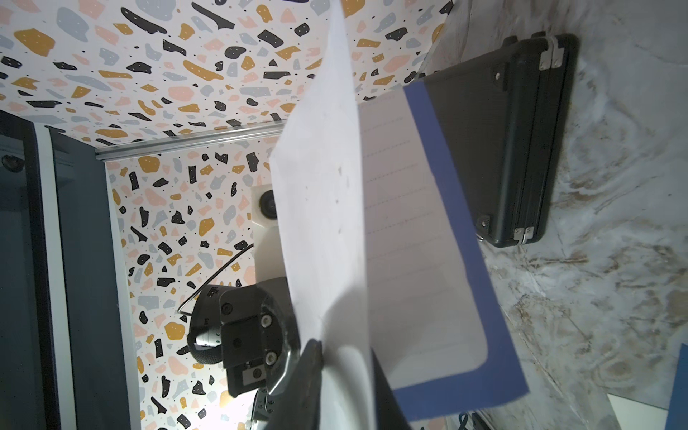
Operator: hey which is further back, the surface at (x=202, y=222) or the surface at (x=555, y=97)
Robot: surface at (x=202, y=222)
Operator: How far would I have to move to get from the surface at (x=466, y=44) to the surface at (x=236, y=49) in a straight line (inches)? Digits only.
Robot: 15.8
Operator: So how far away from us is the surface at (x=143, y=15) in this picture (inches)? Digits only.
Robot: 14.4
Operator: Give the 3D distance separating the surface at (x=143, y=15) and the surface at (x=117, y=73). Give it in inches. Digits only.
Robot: 6.8
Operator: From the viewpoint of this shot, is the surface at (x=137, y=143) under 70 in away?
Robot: yes
